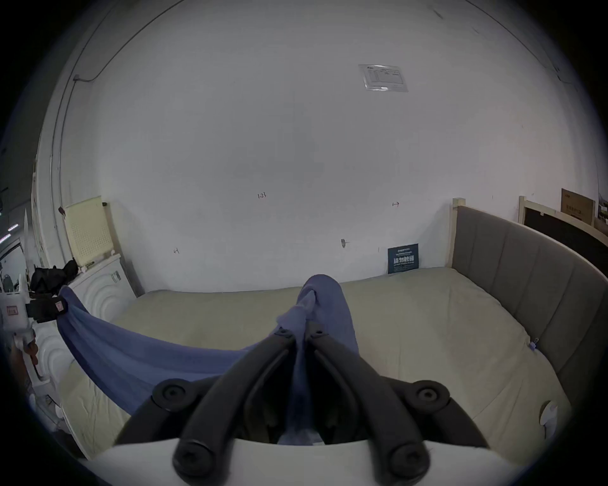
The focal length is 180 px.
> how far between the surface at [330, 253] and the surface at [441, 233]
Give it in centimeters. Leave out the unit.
61.7
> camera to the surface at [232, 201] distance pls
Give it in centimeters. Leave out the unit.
81.1
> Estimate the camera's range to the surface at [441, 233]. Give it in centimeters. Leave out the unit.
77.7
